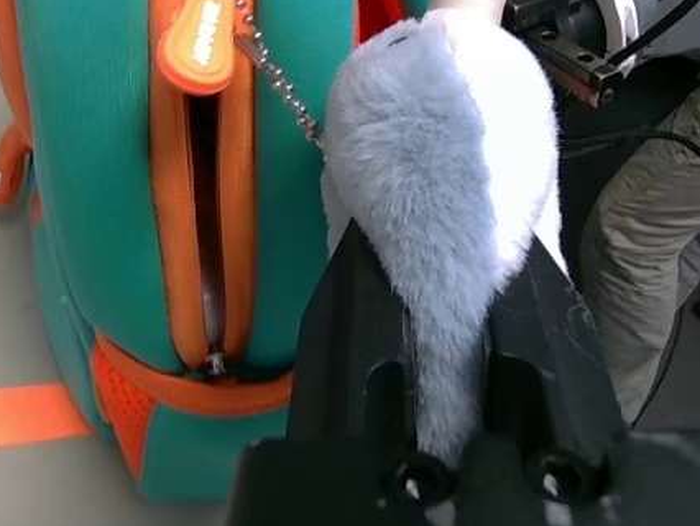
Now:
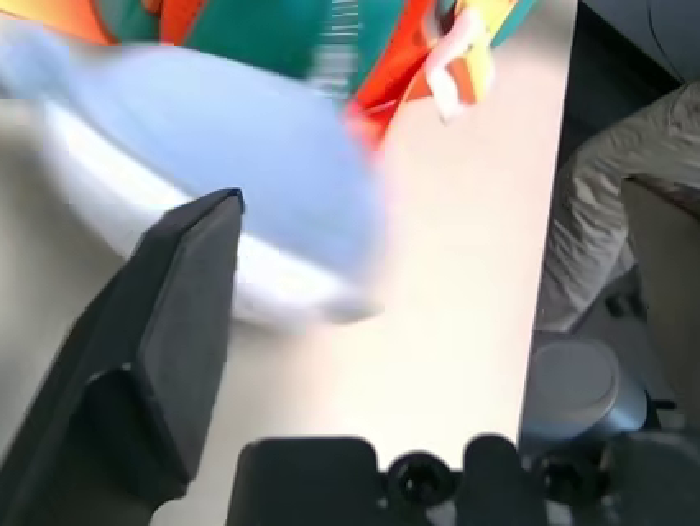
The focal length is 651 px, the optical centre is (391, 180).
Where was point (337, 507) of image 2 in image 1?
on the gripper
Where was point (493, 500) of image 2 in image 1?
on the gripper
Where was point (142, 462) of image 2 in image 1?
on the gripper
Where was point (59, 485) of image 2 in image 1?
on the gripper
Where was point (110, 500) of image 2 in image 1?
on the gripper
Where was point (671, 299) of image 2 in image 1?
on the gripper
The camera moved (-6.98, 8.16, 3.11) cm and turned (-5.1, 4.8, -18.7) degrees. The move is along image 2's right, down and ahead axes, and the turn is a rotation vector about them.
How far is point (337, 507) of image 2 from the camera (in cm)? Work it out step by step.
In image 1: it moves with the camera, so can't triangulate
Depth by eye ≈ 6.5 cm
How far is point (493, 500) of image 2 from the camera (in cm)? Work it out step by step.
In image 1: it moves with the camera, so can't triangulate
Depth by eye ≈ 6.5 cm
